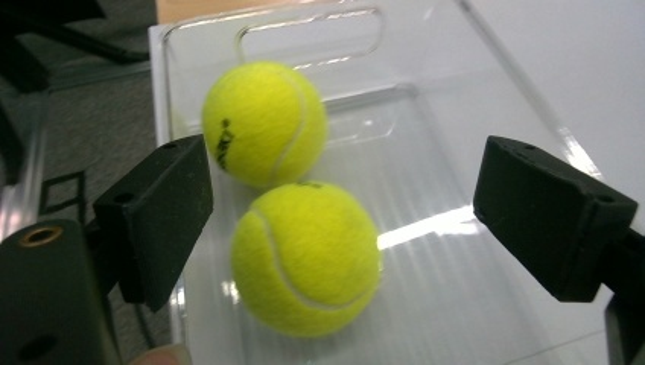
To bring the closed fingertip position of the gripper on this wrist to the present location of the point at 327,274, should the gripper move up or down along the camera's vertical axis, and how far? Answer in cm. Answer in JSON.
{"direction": "down", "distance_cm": 4.0}

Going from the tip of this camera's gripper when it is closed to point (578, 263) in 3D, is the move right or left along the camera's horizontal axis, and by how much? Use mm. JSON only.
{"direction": "right", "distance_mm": 50}

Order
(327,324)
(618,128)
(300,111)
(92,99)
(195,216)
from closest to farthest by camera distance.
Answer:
1. (195,216)
2. (327,324)
3. (300,111)
4. (618,128)
5. (92,99)

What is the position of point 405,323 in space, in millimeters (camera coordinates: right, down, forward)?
(42, 72, 168)

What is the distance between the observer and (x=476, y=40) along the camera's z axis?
26.7cm

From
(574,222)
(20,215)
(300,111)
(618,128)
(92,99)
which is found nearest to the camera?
(574,222)

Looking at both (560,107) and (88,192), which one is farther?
(88,192)

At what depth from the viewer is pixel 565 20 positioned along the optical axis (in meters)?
0.279

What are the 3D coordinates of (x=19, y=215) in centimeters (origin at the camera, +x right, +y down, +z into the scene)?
(-85.2, 9.1, 91.9)

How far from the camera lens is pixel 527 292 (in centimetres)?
17.7

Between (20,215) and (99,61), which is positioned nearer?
(20,215)

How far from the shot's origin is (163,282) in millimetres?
75

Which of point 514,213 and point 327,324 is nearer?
point 514,213

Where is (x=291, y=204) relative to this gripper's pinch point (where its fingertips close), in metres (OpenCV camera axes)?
(-0.018, 0.014, 0.030)

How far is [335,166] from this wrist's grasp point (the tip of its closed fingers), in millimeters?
100

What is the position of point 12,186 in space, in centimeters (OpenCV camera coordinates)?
(-90.4, 1.0, 95.7)

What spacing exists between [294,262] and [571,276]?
0.086 meters

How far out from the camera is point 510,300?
174 mm

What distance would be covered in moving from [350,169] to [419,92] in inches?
3.29

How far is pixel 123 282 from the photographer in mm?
71

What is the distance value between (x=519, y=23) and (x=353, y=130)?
185 millimetres

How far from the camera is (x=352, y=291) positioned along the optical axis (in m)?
0.133

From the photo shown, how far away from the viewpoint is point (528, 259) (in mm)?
82

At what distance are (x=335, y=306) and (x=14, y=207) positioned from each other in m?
1.185

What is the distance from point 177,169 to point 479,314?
0.164 m

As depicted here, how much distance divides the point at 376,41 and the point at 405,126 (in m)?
0.086

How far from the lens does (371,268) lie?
13.8cm
